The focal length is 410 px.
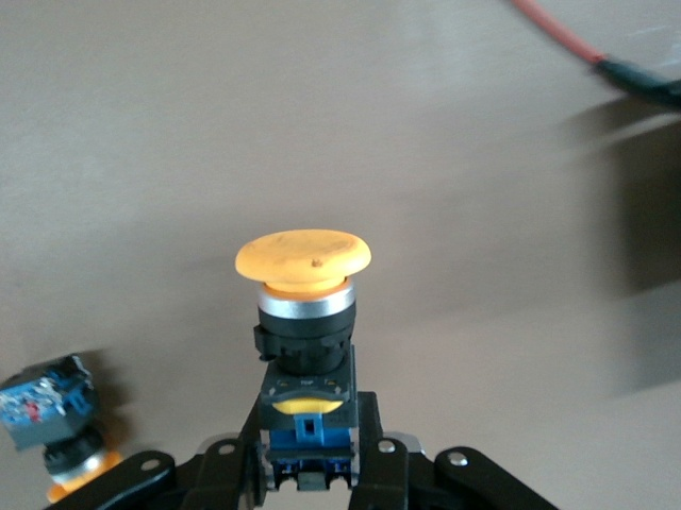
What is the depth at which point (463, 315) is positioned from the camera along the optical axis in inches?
9.87

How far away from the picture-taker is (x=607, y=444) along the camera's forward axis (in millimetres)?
284

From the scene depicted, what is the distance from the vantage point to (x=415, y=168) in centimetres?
22.5

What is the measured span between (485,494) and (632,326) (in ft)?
0.729

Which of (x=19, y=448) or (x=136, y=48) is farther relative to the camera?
(x=19, y=448)

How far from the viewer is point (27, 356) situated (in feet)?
0.812

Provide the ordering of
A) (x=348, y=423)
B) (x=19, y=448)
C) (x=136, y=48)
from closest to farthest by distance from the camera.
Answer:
(x=348, y=423) → (x=136, y=48) → (x=19, y=448)

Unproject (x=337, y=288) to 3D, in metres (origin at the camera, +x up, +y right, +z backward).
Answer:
(-0.008, -0.002, -0.113)

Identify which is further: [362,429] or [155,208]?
[155,208]

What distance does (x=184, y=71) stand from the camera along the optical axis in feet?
0.675

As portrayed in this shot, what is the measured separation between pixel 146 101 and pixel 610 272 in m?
0.279

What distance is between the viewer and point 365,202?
0.229 m

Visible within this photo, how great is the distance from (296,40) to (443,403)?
230 mm

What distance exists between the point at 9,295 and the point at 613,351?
1.211 ft

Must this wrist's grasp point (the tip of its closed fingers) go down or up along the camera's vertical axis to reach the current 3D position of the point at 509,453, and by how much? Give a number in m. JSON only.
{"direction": "down", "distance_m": 0.071}

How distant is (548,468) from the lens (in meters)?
0.287

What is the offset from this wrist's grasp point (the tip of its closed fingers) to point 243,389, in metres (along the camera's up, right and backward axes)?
(-0.019, -0.053, -0.094)

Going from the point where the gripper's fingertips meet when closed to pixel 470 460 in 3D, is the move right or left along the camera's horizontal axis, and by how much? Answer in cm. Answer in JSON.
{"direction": "right", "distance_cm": 4.4}

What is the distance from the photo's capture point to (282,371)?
0.118 metres

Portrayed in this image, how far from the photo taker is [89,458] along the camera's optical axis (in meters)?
0.241

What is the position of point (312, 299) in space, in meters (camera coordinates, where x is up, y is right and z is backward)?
(-0.010, -0.008, -0.109)

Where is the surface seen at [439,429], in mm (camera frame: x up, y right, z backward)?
(-114, 64, -274)

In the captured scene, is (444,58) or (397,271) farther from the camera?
(397,271)

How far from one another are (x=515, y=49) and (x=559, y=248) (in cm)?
11.3

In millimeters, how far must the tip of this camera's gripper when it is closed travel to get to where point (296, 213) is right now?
110

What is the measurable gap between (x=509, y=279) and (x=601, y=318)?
6.8 cm

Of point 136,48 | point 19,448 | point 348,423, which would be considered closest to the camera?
point 348,423
